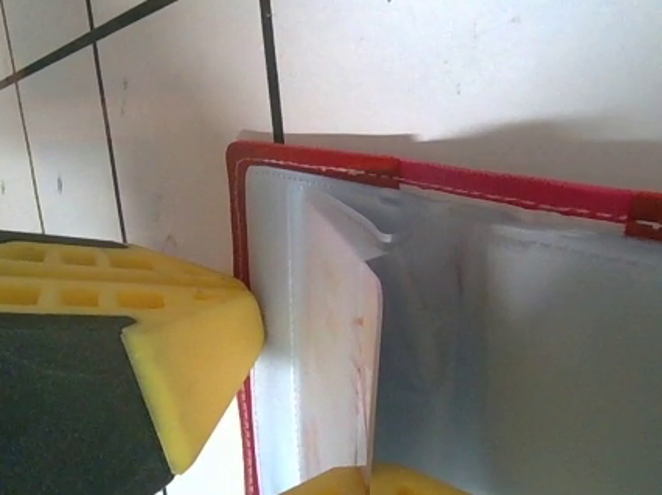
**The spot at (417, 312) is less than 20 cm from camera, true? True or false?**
True

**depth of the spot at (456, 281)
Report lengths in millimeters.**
Approximately 100 mm

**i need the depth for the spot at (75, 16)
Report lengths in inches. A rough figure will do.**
Approximately 9 in

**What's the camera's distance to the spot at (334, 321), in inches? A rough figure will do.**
Approximately 4 in

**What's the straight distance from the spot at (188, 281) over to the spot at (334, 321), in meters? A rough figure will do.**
Approximately 0.05 m

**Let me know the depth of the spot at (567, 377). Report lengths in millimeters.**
Approximately 86 mm

